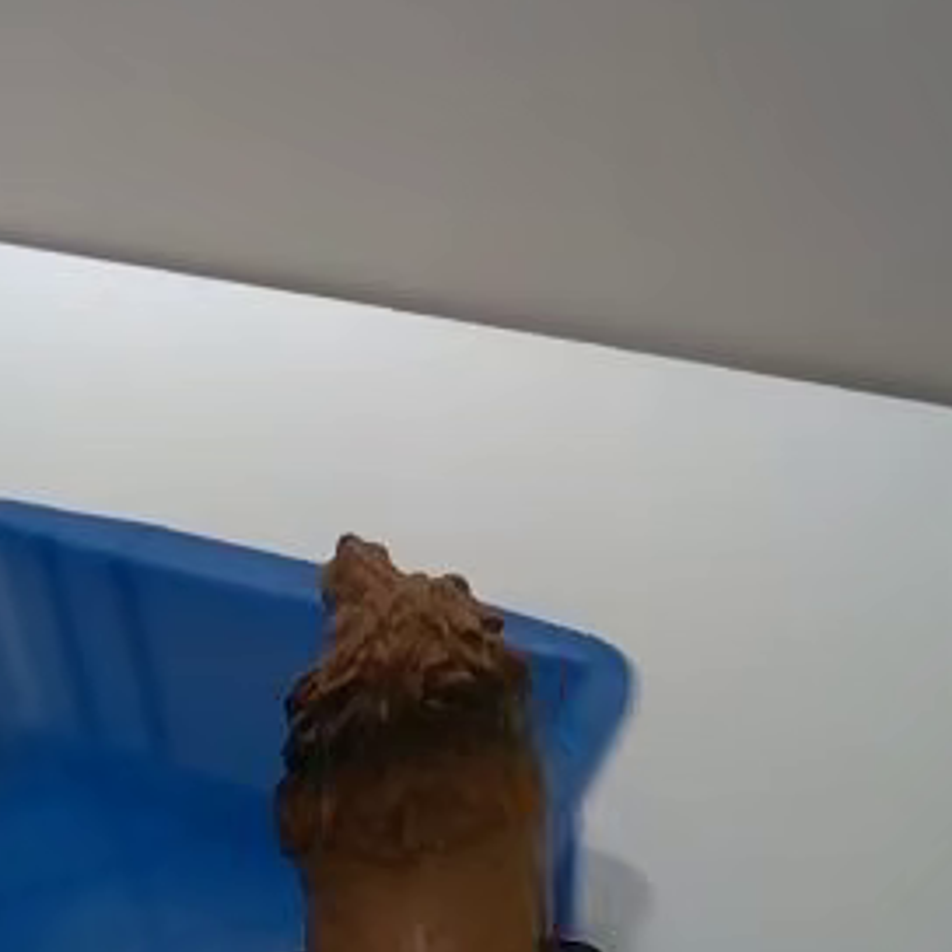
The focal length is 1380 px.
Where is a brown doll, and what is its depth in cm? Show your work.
Pixel: (411, 803)
Edge pixels: (309, 908), (544, 908)
Size in pixels = 544 - 309 = 235 px
Physical size ≈ 2.8 cm
Depth = focal length * physical size / size in pixels = 1380 * 2.8 / 235 = 16.4 cm
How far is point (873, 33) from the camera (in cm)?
43.9
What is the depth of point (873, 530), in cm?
43.2
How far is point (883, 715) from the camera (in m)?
0.372
